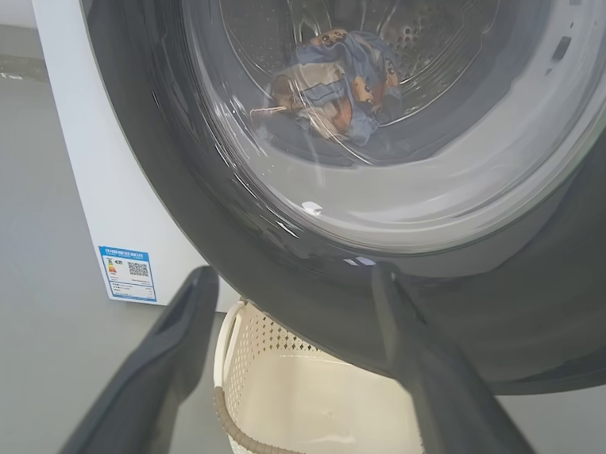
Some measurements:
Does the camera see the cream basket @ x=307, y=403 at a greater distance than the clothes @ x=337, y=90? yes
How far off is the cream basket @ x=307, y=403 from the spot at x=137, y=196? Answer in cm. Just the number. 34.0
which is deeper the spot at x=267, y=432 or the spot at x=16, y=233 spot at x=16, y=233
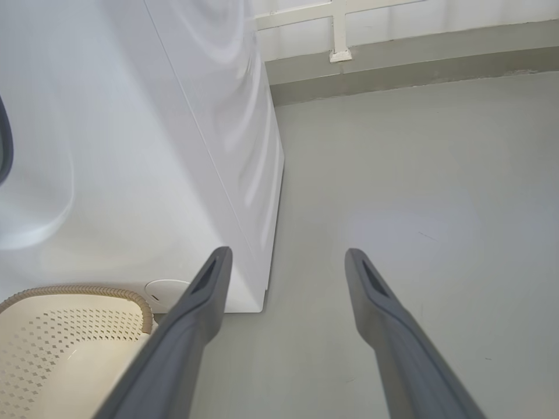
Does the camera see the washing machine @ x=140, y=145 at a greater distance than the spot at x=176, y=264? no
How far off is the basket @ x=52, y=349 from the white bracket @ x=340, y=54? Answer in cm. Just the number. 97.5
which is deeper the spot at x=43, y=117 or the white bracket @ x=340, y=54 white bracket @ x=340, y=54
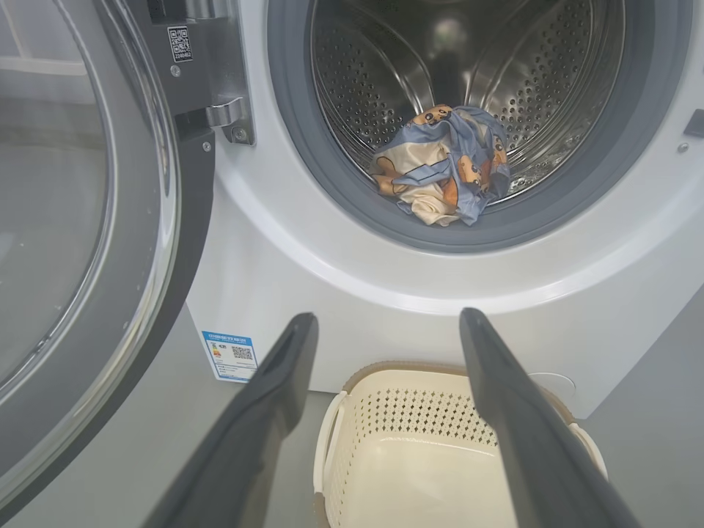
Does the camera see the spot at x=276, y=37 at a greater distance than the spot at x=56, y=321? yes
How far off is the spot at x=331, y=169 from the spot at x=276, y=37? Answer in cm. Just the number. 10.9
which is deeper the spot at x=331, y=169 or the spot at x=619, y=338 spot at x=619, y=338
